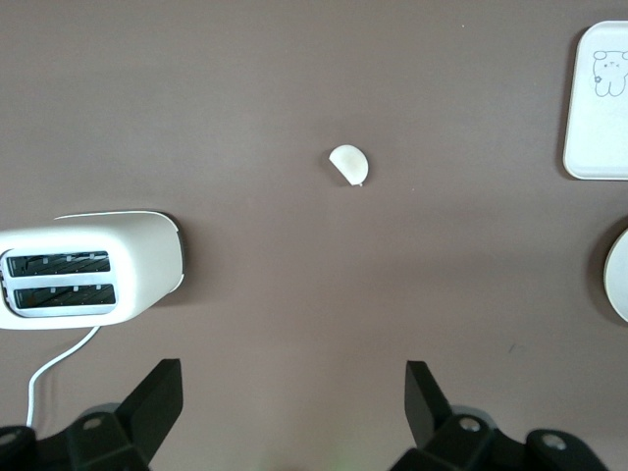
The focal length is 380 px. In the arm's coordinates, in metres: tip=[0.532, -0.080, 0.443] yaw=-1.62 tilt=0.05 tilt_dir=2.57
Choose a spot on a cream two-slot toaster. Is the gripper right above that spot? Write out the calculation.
Cream two-slot toaster: pixel (88, 279)
Spot straight below the gripper: (318, 240)
Offset right in the picture ≈ -0.285 m
Offset up in the picture ≈ -0.024 m
Picture right, in the arm's axes = (cos(yaw), sin(yaw)) = (cos(-1.62), sin(-1.62)) = (-0.049, -0.999)
Picture up, in the arm's axes = (-sin(yaw), cos(yaw)) = (0.999, -0.049)
Move = offset right × picture right + offset up × picture up = -0.285 × (-0.049, -0.999) + (-0.024) × (0.999, -0.049) = (-0.010, 0.286) m
Goal = tip + move = (0.532, -0.080) + (-0.010, 0.286) = (0.522, 0.206) m
Length of the move = √((-0.010)² + 0.286²) = 0.286 m
Lined up (within 0.02 m)? 0.286 ≥ 0.02, so no
